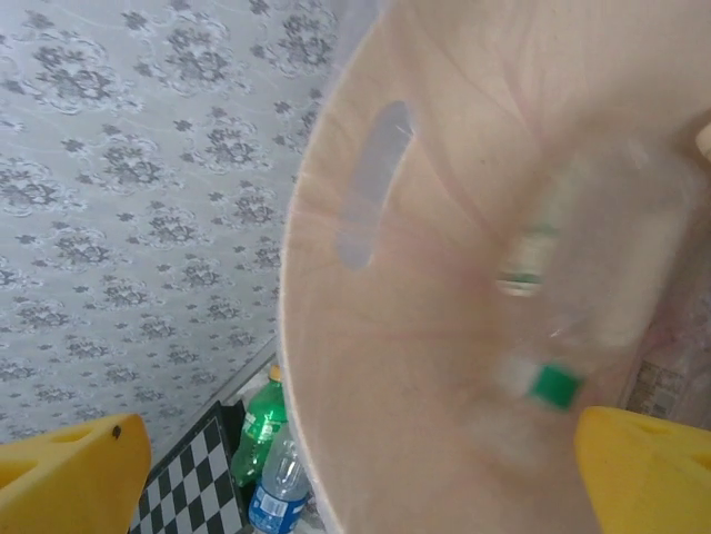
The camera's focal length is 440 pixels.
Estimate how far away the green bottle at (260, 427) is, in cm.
58.2
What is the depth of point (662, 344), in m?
0.296
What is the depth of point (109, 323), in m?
0.529
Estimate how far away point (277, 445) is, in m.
0.532
